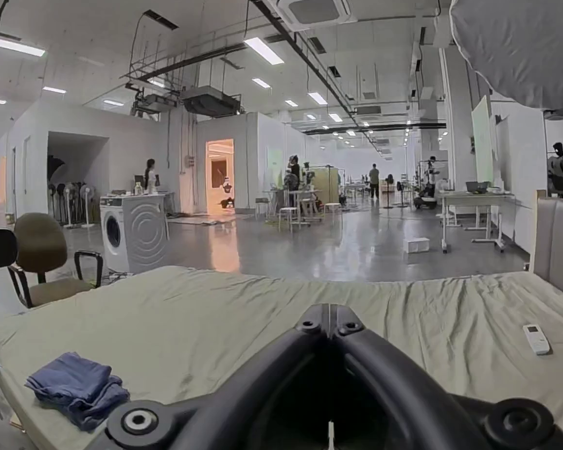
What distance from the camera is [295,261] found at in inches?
141.57

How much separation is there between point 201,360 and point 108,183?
301.46 inches

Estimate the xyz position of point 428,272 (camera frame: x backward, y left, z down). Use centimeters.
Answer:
(-252.2, -146.6, 52.1)

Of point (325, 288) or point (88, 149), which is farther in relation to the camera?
point (88, 149)

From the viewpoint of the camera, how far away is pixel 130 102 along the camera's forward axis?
7.317 metres

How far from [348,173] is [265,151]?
2.517 metres

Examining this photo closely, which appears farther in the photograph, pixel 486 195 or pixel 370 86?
pixel 370 86

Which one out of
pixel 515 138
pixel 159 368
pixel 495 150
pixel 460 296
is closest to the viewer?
pixel 159 368

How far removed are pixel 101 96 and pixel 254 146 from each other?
5.555 metres

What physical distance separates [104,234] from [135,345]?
2.718 m

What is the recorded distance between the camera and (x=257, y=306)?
40.30 inches

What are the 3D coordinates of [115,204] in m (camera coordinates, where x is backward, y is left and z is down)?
(-2.654, 1.789, -0.160)

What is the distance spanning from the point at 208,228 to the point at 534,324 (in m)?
6.204

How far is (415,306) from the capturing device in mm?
872

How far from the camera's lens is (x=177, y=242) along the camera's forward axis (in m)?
4.961

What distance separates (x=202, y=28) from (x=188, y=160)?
3877 mm

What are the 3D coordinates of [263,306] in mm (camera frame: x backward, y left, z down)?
(-1027, 75, 310)

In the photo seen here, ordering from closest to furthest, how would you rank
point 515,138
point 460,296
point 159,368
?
point 159,368
point 460,296
point 515,138

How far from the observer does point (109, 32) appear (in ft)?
17.785

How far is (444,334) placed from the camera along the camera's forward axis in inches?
26.31

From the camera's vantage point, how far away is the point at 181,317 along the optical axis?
0.938m

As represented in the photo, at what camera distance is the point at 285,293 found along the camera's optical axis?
1.144 metres

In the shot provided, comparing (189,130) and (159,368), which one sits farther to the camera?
(189,130)
